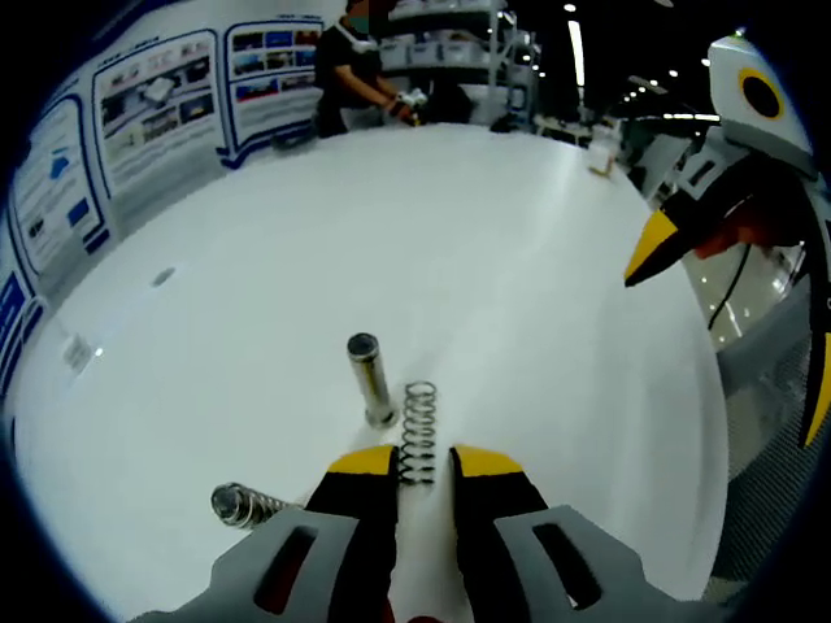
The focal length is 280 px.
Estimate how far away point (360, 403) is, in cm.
13.6
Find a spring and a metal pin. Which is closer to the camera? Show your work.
Spring: pixel (417, 454), depth ≈ 11.7 cm
Metal pin: pixel (365, 353), depth ≈ 8.9 cm
Compare the depths: 8.9 < 11.7
Closer: metal pin
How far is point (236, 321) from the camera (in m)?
0.179
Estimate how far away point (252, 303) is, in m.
0.194
